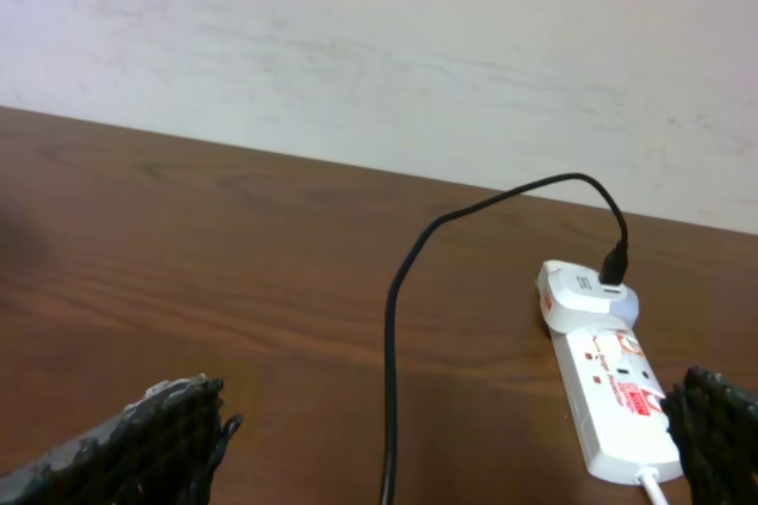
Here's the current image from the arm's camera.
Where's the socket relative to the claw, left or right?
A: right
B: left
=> A
